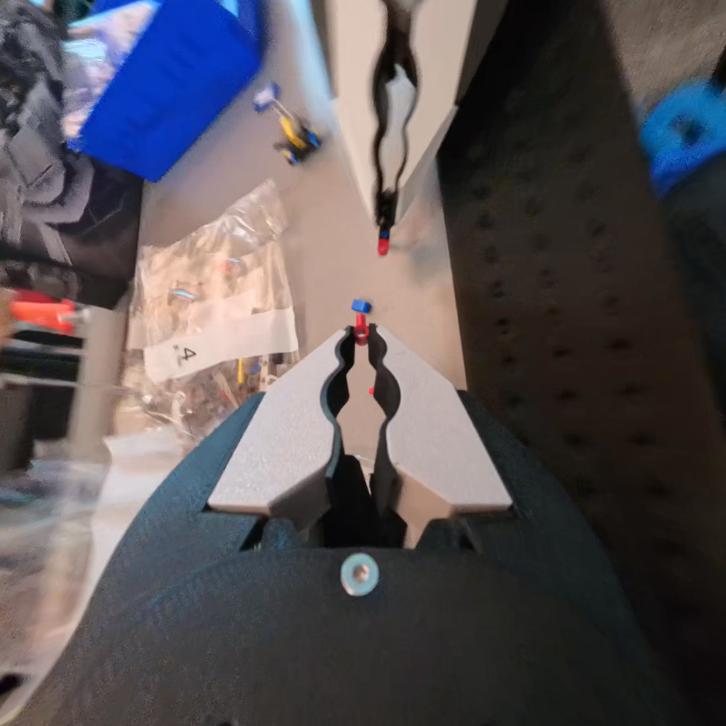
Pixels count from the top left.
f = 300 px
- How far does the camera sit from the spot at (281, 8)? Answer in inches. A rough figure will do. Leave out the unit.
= 14
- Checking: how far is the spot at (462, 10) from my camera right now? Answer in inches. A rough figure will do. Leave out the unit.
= 5
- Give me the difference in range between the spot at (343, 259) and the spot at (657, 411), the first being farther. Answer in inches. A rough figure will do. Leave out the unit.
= 5
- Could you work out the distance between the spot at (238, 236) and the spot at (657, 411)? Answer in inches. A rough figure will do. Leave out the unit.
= 14
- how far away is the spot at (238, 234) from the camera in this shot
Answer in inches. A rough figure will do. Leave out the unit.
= 12
